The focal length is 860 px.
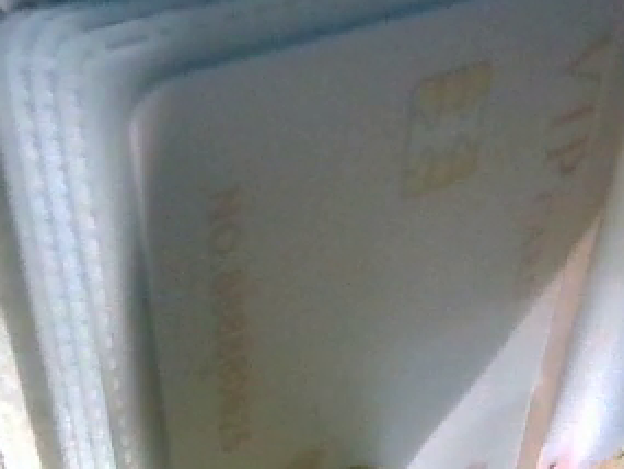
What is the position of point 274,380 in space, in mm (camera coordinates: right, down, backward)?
(-3, 12, -74)

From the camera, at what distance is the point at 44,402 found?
66mm

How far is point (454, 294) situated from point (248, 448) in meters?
0.025

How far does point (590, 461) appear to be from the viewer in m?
0.133

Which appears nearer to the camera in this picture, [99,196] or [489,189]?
[99,196]

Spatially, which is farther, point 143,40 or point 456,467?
point 456,467

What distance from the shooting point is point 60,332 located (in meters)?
0.062

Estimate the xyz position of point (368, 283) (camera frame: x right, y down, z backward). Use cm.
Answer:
(0.5, 0.4, -7.5)

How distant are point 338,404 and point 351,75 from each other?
0.112ft

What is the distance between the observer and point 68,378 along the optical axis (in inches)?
2.52

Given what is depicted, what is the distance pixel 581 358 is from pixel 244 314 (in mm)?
61

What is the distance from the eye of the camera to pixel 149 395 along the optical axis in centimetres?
6.5

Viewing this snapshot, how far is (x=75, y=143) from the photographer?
0.053 metres

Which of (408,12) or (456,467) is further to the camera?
(456,467)

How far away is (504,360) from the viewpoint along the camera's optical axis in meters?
0.098

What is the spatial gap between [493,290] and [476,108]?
24 mm

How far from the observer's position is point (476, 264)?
8.4 cm

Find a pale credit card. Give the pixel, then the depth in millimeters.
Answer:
(371, 233), 72 millimeters
